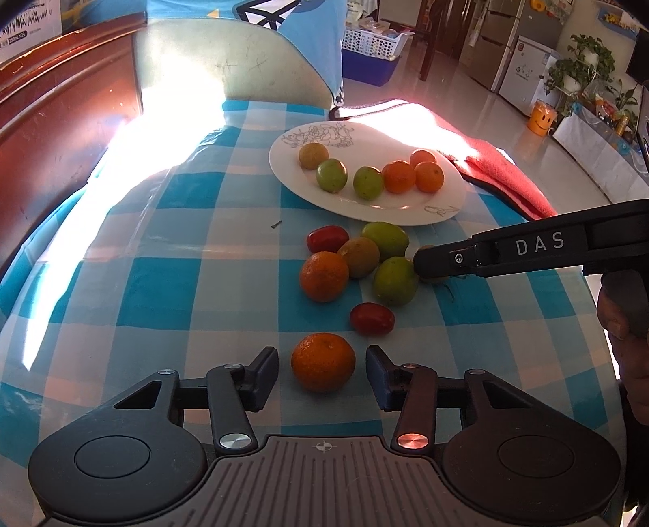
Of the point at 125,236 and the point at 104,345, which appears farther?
the point at 125,236

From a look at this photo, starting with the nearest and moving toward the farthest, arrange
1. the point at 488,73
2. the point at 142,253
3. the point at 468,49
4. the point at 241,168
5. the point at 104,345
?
the point at 104,345 → the point at 142,253 → the point at 241,168 → the point at 488,73 → the point at 468,49

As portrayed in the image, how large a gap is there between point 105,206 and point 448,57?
180.27 inches

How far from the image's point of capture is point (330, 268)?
0.19 m

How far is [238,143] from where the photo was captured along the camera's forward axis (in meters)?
0.32

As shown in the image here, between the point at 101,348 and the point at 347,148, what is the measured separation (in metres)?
0.32

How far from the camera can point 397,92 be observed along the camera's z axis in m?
1.55

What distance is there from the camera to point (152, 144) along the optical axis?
12.25 inches

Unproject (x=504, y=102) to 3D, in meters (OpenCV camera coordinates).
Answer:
(1.691, -1.680, 2.123)

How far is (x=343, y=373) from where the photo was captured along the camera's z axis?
144 millimetres

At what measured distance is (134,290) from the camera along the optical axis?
7.32 inches

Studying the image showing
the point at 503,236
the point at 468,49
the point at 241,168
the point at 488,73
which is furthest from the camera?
the point at 468,49

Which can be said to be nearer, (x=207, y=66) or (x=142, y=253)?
(x=142, y=253)

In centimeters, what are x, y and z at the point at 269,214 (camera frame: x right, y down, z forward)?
(-4.6, -5.5, 24.6)

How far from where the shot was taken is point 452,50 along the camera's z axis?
3.05 meters

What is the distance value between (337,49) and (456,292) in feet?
1.26

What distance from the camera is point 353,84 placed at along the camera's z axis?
1505mm

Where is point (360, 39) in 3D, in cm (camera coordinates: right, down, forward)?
(20.4, -139.1, 133.7)

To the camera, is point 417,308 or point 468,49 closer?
point 417,308

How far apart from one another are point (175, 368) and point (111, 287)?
87 millimetres

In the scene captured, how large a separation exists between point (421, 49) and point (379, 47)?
1742mm

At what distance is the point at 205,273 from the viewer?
0.665 feet

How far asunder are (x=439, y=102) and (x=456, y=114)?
153mm
